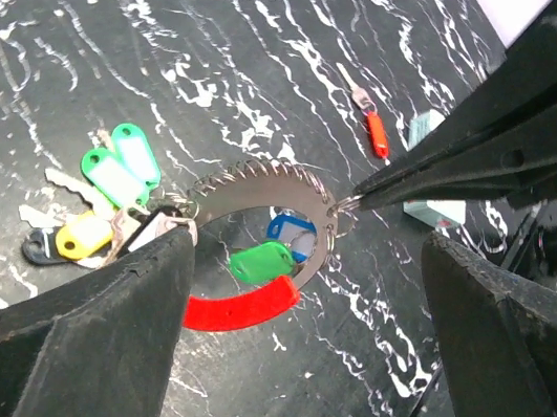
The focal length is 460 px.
Question: Should you shift left or right to be lined up with the yellow key?
Answer: Should be left.

Question: How much distance separates the camera from the yellow key?
Answer: Depth: 10.7 inches.

